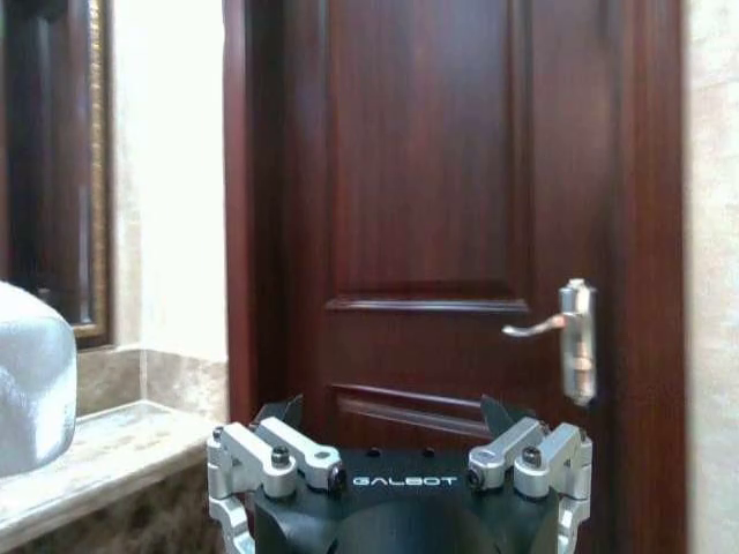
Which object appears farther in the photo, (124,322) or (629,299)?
(124,322)

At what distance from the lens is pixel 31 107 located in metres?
1.644

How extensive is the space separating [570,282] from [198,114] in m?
0.899

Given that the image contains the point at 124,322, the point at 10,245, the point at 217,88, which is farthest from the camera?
the point at 10,245

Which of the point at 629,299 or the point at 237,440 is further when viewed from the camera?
the point at 629,299

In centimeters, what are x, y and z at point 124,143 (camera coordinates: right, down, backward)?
(-69.0, -28.7, -102.8)

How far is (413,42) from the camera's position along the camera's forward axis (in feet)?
2.382

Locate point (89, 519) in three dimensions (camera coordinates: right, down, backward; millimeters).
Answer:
(-489, 305, -640)

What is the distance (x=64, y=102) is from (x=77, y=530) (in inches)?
54.81

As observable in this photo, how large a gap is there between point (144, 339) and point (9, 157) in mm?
1178

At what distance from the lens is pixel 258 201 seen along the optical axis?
0.843m

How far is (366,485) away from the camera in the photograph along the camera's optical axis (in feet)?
0.412

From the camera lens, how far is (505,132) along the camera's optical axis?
25.10 inches

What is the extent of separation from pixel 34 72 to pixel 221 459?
2.209 meters

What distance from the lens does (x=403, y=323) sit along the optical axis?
0.743 meters

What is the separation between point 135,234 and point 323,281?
1.996 ft

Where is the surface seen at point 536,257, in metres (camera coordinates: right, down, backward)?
(0.262, -0.030, -0.611)

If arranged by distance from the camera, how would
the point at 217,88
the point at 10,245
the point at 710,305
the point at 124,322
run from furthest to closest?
the point at 10,245, the point at 124,322, the point at 217,88, the point at 710,305

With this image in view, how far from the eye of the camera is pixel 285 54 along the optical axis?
0.904 meters

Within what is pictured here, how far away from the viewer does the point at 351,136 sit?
2.649 ft

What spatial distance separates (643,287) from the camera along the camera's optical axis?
441 millimetres

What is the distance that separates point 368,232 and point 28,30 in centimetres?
187.9

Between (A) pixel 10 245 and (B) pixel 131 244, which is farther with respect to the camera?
(A) pixel 10 245
